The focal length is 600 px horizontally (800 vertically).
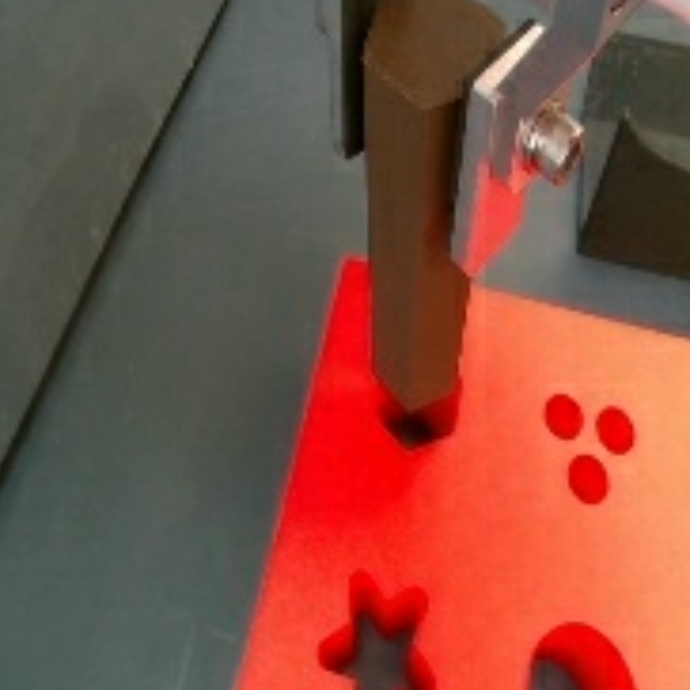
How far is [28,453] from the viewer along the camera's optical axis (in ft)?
0.934

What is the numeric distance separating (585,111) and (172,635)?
1.005 ft

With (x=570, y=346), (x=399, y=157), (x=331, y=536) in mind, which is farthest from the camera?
(x=570, y=346)

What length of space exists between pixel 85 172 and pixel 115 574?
0.508 ft

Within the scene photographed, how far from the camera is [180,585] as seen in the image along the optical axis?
0.847 ft

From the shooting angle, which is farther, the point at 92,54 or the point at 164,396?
the point at 92,54

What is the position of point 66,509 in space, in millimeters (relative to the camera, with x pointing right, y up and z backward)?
(-123, -54, -273)

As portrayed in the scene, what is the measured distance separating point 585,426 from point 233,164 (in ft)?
0.744

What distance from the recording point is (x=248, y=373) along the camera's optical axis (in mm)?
296

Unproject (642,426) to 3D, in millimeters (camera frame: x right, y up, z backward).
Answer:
(115, -24, -223)

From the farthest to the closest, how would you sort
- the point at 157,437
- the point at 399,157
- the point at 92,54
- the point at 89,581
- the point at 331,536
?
the point at 92,54 > the point at 157,437 > the point at 89,581 > the point at 331,536 > the point at 399,157

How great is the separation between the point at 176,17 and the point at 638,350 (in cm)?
30.4

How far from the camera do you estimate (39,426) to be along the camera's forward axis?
0.950 feet

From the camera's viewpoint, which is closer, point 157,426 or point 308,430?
point 308,430

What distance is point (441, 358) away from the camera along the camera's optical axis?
7.24 inches

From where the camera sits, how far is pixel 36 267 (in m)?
0.292

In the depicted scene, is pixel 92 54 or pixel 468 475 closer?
pixel 468 475

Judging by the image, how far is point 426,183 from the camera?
12.8 centimetres

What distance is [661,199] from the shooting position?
0.903 ft

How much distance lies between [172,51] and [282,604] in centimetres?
27.0

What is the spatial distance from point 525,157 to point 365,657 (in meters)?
0.179

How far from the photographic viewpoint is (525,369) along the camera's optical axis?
9.24 inches

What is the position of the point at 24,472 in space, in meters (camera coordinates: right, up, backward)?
(-0.145, -0.043, -0.281)
